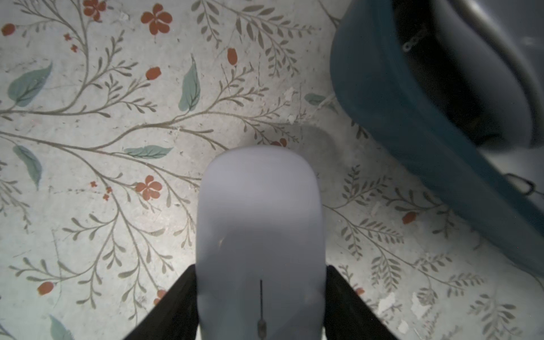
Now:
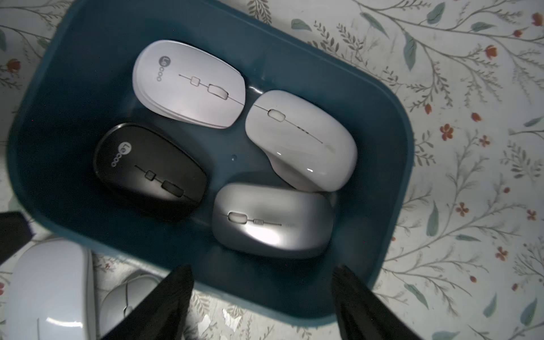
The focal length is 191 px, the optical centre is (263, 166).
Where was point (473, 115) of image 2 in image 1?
out of view
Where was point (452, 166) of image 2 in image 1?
out of view
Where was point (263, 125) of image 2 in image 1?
out of view
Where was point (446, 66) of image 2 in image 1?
out of view
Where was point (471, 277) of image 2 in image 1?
out of view
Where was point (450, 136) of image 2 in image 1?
out of view
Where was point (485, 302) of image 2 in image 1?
out of view
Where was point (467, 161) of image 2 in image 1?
out of view
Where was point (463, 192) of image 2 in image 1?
out of view
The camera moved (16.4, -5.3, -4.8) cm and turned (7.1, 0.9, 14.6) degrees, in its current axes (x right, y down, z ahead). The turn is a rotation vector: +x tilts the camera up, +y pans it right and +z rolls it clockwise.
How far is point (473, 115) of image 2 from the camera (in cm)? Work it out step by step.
Match in image 1: out of view, so can't triangulate
Depth by eye ≈ 21.3 cm
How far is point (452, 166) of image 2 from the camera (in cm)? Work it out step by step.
Match in image 1: out of view, so can't triangulate
Depth by eye ≈ 20.8 cm
